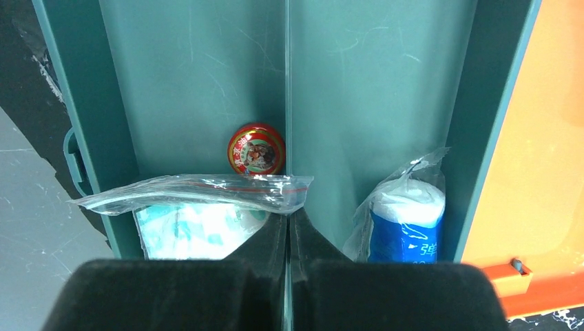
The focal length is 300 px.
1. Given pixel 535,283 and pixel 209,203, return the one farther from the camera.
Pixel 535,283 is further.
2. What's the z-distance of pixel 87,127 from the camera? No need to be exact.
I'd say 119 millimeters.
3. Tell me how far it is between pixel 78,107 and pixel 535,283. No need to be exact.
About 304 millimeters apart.
